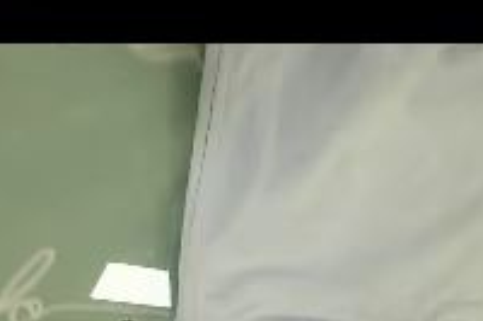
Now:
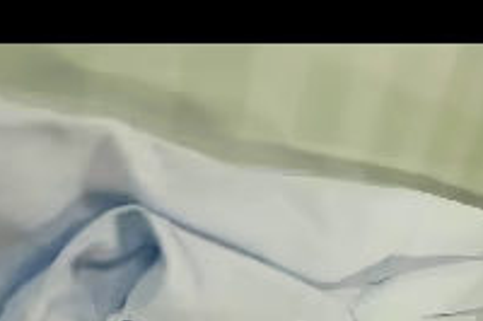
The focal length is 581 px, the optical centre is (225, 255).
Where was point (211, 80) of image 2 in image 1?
out of view
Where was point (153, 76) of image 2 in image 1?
out of view
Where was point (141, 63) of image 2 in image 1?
out of view
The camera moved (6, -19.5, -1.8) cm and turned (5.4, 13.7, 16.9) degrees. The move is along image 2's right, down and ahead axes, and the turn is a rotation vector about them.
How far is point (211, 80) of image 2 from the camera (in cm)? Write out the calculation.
Match in image 1: out of view, so can't triangulate
Estimated depth ~ 23.0 cm
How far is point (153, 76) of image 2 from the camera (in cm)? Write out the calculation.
Match in image 1: out of view, so can't triangulate
Estimated depth ~ 20.9 cm
